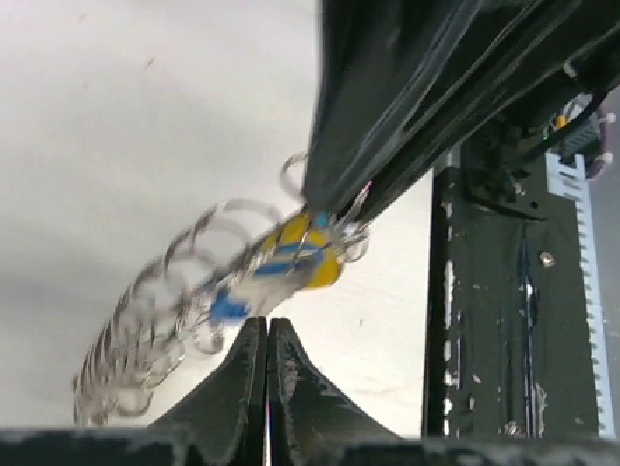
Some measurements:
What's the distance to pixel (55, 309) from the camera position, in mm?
Roughly 259 millimeters.
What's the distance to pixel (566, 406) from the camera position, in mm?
Roughly 348 millimeters.
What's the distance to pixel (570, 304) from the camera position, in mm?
Roughly 385 millimeters.
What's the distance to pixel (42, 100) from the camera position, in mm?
Roughly 302 millimeters.
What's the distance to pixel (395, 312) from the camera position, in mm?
Roughly 334 millimeters.
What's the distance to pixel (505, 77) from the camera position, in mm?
Roughly 99 millimeters.
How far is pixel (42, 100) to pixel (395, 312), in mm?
My estimate is 240 millimeters.
